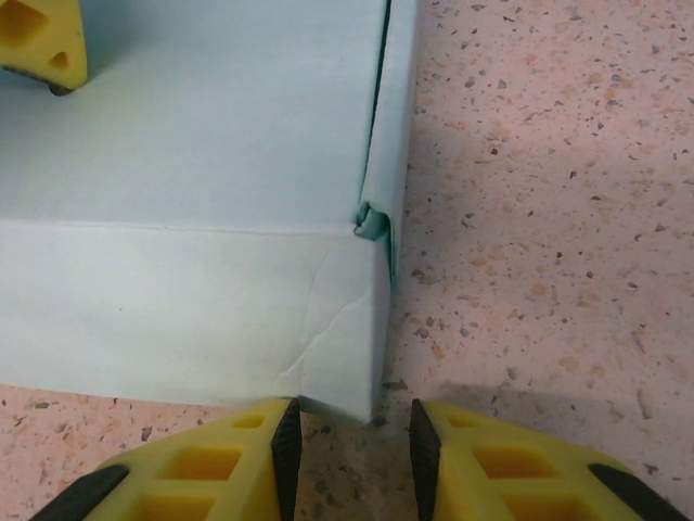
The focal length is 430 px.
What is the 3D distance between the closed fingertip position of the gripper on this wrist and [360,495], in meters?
0.02

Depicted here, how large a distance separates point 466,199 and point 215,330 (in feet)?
0.25

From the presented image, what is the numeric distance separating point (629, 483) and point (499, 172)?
8.4 centimetres

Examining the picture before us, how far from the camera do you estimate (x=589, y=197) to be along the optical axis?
113mm

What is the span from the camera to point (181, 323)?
0.09m

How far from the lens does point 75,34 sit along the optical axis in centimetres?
8.7

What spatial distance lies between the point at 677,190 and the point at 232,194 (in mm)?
112

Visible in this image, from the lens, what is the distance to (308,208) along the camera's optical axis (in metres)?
0.07

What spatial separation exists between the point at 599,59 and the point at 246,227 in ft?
0.41

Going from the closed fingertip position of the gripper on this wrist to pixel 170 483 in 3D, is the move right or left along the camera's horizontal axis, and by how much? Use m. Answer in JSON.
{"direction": "left", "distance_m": 0.026}

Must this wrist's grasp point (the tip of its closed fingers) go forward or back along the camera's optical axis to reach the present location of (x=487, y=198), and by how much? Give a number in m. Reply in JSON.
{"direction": "forward", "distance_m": 0.025}

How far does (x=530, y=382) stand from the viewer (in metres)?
0.10

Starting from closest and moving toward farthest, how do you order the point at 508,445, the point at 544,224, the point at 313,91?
the point at 508,445
the point at 313,91
the point at 544,224

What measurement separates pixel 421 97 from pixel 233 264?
0.09 meters

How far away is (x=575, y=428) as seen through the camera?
3.64 inches

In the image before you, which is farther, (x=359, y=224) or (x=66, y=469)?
(x=66, y=469)

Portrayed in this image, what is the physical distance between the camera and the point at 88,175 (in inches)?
3.36

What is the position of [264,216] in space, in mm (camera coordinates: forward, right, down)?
(75, -15, -9)

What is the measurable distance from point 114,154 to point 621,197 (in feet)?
0.41

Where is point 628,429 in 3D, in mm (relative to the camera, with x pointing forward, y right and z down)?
(91, 60, 36)

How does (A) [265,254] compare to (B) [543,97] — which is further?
(B) [543,97]

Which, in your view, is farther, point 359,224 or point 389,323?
point 389,323

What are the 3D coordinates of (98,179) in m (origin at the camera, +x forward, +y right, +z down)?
(0.085, -0.050, -0.017)

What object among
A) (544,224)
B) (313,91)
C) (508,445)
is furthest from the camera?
(544,224)

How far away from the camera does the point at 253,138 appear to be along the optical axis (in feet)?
0.28

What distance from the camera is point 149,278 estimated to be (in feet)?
0.27

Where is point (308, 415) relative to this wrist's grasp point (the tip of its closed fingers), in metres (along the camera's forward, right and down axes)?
(0.010, -0.011, 0.002)
